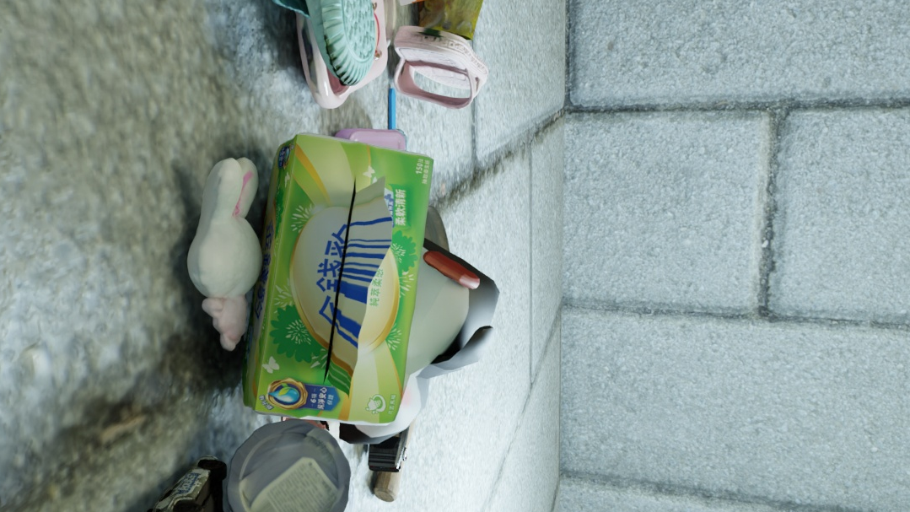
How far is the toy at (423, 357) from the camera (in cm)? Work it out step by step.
Edges: (457, 256), (370, 444)
True size: about 18.0 cm
Size in pixels = sqrt((457 - 370)^2 + (444 - 256)^2) = 207 px
Focal length: about 770 px
Depth = focal length * true size / size in pixels = 770 * 18.0 / 207 = 67.0 cm
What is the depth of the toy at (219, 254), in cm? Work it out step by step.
Edges: (224, 159), (224, 349)
True size: about 12.5 cm
Size in pixels = 349 - 159 = 190 px
Depth = focal length * true size / size in pixels = 770 * 12.5 / 190 = 50.7 cm
